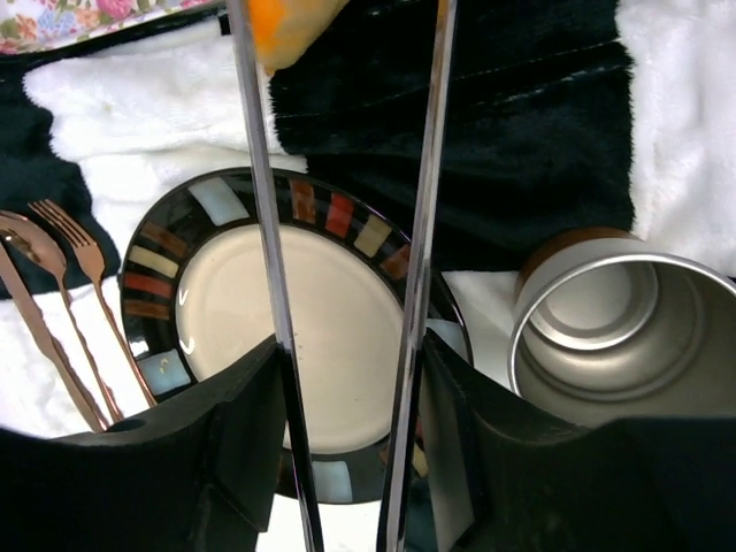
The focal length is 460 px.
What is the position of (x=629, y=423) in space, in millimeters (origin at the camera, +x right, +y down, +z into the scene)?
(20, 11, 34)

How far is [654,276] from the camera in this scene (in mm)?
208

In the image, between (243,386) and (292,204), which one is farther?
(292,204)

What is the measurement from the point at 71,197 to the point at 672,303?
1.113ft

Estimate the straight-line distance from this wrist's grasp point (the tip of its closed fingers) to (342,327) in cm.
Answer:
11.3

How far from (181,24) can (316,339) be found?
0.182m

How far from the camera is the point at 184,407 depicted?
0.084 m

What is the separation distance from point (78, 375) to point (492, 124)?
354mm

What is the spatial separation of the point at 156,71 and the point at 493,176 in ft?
0.573

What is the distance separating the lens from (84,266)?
0.309m

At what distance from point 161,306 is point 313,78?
6.75 inches

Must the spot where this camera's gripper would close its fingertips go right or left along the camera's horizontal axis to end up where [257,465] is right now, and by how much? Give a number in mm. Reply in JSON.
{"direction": "left", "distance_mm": 20}

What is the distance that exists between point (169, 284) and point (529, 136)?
0.220m

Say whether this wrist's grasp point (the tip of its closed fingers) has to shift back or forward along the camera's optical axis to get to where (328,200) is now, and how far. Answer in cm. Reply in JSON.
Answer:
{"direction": "forward", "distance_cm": 6.9}

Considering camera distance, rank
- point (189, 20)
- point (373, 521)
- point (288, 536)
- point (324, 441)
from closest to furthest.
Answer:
point (189, 20) → point (324, 441) → point (373, 521) → point (288, 536)

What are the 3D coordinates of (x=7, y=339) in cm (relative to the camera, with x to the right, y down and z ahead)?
(-28.2, 4.7, 34.8)

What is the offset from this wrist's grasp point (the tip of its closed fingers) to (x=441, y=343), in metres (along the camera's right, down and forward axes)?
(0.025, -0.001, -0.023)

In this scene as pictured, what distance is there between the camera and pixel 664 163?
0.612 ft

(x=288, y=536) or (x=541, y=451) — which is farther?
(x=288, y=536)

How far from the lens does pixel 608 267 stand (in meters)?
0.215

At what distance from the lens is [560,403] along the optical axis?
0.629 ft

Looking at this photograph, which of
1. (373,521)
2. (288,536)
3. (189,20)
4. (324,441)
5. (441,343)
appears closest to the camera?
(441,343)

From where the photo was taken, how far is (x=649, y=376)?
0.648ft

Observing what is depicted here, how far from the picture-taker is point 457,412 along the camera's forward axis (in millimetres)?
82

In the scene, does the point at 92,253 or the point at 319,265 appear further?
the point at 92,253

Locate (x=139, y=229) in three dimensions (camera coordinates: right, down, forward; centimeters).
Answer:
(-13.1, -2.8, 25.7)

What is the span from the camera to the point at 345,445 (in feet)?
0.956
